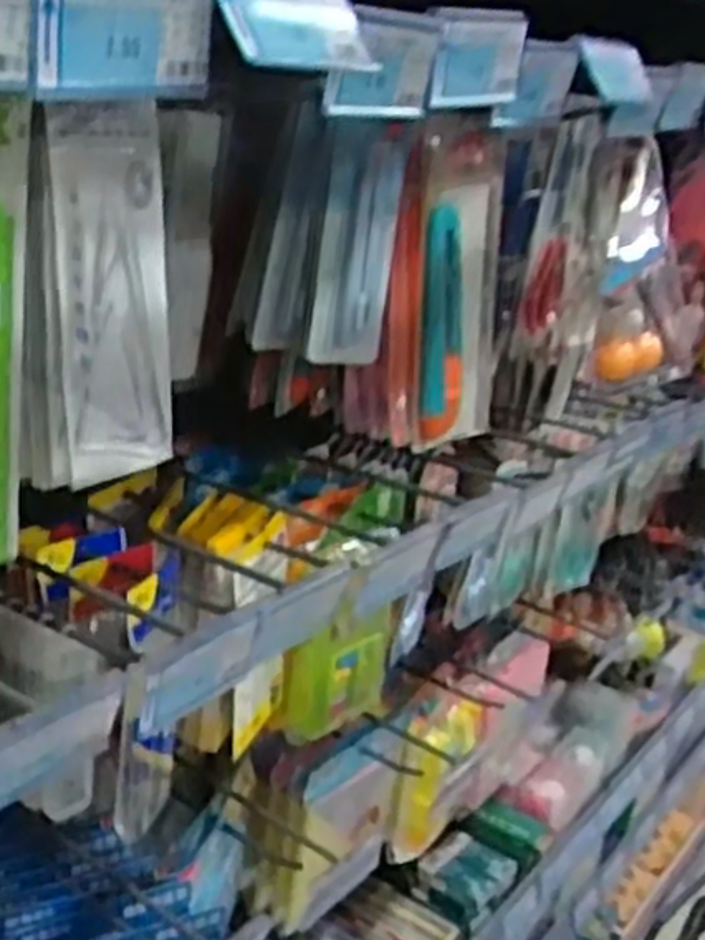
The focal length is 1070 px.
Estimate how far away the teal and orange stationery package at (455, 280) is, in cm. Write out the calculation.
Opposite edges: (463, 114), (457, 440)
Physical size ≈ 22.4 cm
Size in pixels = √((463 − 457)² + (440 − 114)²) = 326 px
Depth = focal length × physical size / size in pixels = 1070 × 22.4 / 326 = 73.5 cm
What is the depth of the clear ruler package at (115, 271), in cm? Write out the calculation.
Opposite edges: (98, 103), (115, 479)
Physical size ≈ 17.5 cm
Size in pixels = √((115 − 98)² + (479 − 103)²) = 376 px
Depth = focal length × physical size / size in pixels = 1070 × 17.5 / 376 = 49.8 cm
